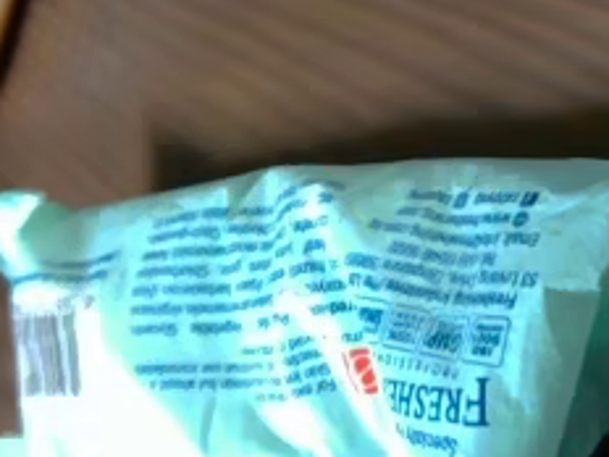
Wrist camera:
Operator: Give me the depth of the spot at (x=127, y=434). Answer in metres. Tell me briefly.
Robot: Along the camera's viewing axis, the spot at (x=127, y=434) is 0.123 meters out.
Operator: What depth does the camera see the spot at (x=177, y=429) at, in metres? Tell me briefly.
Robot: The camera is separated from the spot at (x=177, y=429) by 0.115 meters.
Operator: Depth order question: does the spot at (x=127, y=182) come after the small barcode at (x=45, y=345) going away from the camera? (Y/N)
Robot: Y.
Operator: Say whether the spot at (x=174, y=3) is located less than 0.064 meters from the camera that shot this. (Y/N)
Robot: N.
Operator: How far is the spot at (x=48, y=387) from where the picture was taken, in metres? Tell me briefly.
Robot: Looking through the camera, the spot at (x=48, y=387) is about 0.135 meters away.
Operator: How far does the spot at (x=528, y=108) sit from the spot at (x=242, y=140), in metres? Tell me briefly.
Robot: Straight-line distance, the spot at (x=242, y=140) to the spot at (x=528, y=108): 0.054 meters.
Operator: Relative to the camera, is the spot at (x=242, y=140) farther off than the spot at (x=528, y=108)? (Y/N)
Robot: Y.
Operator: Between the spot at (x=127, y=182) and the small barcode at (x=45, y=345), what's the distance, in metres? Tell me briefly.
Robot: The spot at (x=127, y=182) and the small barcode at (x=45, y=345) sit about 0.041 meters from each other.
